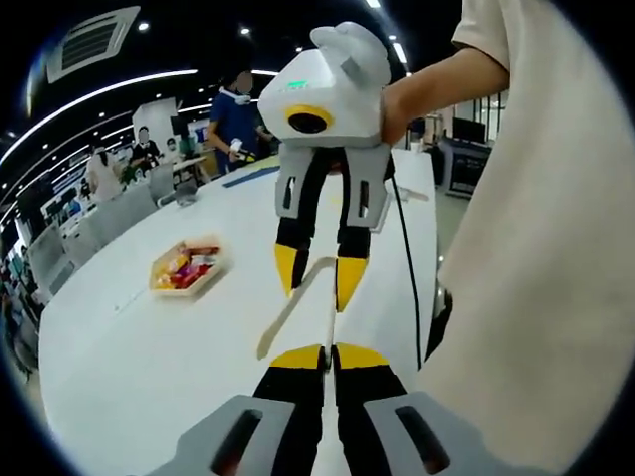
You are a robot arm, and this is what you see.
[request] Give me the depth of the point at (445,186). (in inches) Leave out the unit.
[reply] 101.8
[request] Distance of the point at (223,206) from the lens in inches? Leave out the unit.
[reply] 29.9
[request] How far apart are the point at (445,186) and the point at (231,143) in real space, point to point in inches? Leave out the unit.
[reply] 107.7
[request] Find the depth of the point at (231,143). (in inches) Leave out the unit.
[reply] 52.7
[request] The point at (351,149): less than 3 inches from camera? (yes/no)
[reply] No.
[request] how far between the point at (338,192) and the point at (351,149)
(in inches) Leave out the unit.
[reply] 24.4
